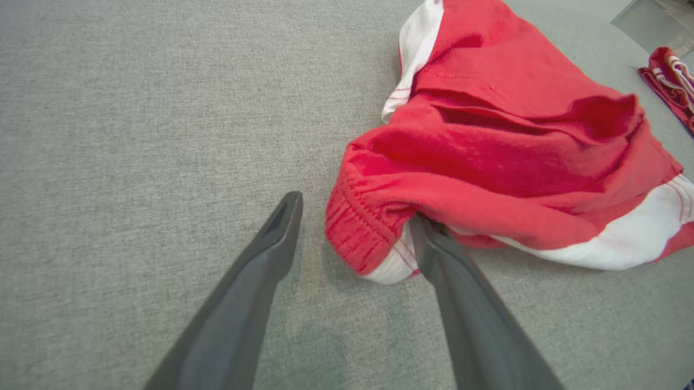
Kindly provide the distance between the garment @ (504,141) and pixel (152,258). [centimetres] Leave out the unit.
Answer: 15.9
Distance of pixel (605,173) relative to pixel (137,162), in centimetres? Leave out the unit.
Answer: 23.2
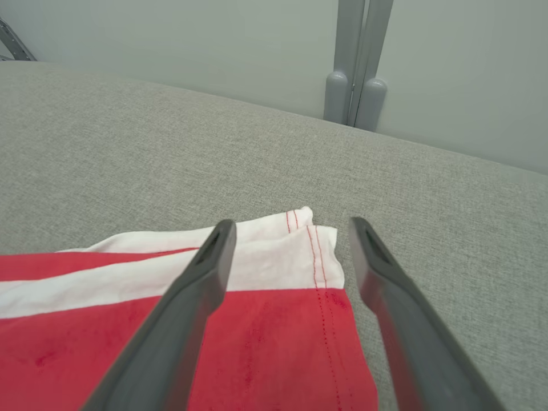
Kindly provide the distance between the grey post @ (350,63) and pixel (185,152). [centimetres] Leave out the unit.
Answer: 36.8
Distance of pixel (293,107) relative to pixel (459,246), in centimetres? Leave out the unit.
Answer: 48.8
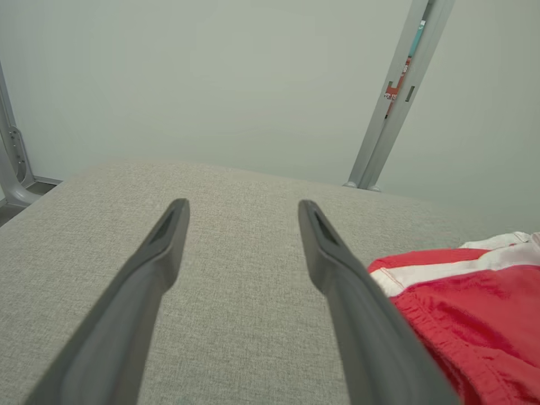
Kindly provide the distance between the red garment @ (505,314) and pixel (505,117). [centimetres] Leave out the unit.
Answer: 66.1
Distance of pixel (418,288) relative to pixel (37,127), in centimetres? Leave out the unit.
Answer: 98.4
